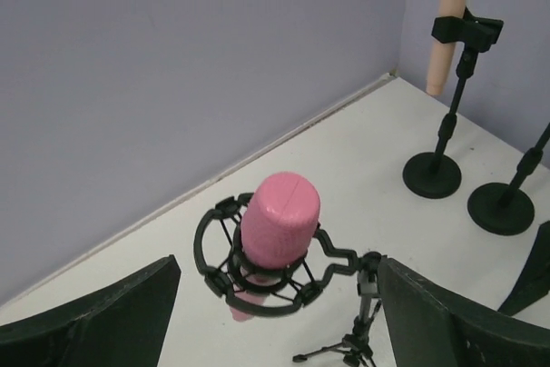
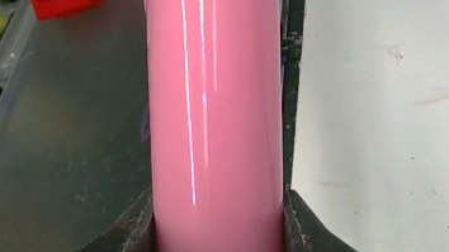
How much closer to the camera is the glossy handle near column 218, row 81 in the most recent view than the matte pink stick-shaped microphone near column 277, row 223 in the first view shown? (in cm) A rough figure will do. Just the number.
8
